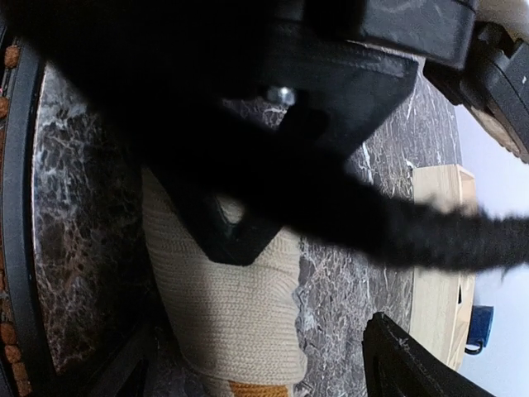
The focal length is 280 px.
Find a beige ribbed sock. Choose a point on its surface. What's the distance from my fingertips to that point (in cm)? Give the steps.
Where the fingertips would meet: at (257, 342), depth ≈ 9.4 cm
Beige ribbed sock: at (232, 313), depth ≈ 8.5 cm
Ahead = object depth - fingertip depth = 8.5 - 9.4 = -0.9 cm
Right of the fingertips ≈ -0.8 cm
Down from the fingertips ≈ -1.5 cm
Total distance = √(ahead² + right² + down²) = √((-0.9)² + (-0.8)² + (-1.5)²) = 1.9 cm
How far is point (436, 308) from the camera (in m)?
0.247
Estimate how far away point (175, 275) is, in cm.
8.8
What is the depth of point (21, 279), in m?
0.068
